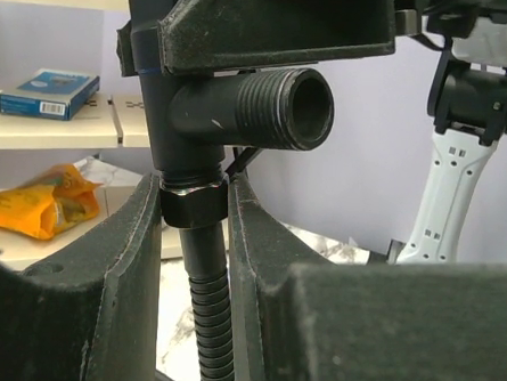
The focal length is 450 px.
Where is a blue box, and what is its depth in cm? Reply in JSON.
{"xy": [52, 94], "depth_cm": 73.5}
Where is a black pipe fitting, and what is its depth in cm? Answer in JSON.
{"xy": [271, 110], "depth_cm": 10.2}
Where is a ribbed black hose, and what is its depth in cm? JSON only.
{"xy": [210, 292], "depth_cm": 14.3}
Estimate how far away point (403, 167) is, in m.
0.859
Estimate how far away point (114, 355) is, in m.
0.064
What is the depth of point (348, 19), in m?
0.151
